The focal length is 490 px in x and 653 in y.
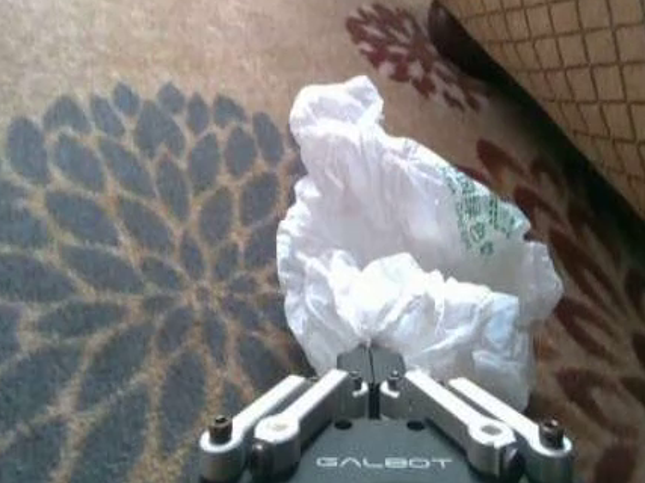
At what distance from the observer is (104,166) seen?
0.360 m

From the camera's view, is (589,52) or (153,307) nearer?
(153,307)

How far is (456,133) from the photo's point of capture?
538 millimetres

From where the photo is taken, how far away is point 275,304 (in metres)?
0.330

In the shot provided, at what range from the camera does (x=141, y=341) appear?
0.288m

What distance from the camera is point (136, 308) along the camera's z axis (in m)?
0.299

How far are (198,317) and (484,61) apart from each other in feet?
1.622

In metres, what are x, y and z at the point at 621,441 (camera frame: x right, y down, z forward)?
(0.210, 0.105, 0.341)

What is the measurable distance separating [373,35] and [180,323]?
43.7cm

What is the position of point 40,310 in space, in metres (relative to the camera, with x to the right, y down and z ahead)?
(-0.158, 0.028, 0.283)

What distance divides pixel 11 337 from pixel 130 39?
27.0cm

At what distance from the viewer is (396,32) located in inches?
26.00

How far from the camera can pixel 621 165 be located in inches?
17.26

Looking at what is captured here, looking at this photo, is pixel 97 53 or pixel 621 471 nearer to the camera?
pixel 621 471

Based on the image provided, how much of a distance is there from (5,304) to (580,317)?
41.3 cm

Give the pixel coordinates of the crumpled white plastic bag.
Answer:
[401, 239]

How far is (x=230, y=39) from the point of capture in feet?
1.705

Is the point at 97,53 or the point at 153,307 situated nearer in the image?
the point at 153,307
